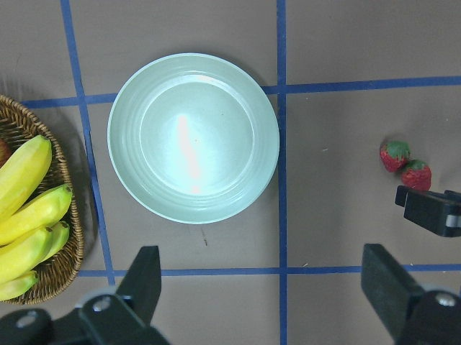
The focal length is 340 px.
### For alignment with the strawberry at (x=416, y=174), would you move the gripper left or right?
Right.

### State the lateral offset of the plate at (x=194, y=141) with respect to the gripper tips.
6.6 centimetres left.

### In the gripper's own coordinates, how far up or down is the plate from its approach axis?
2.3 centimetres up.

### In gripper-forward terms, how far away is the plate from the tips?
24.8 centimetres.

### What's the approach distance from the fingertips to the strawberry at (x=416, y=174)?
22.9 centimetres.

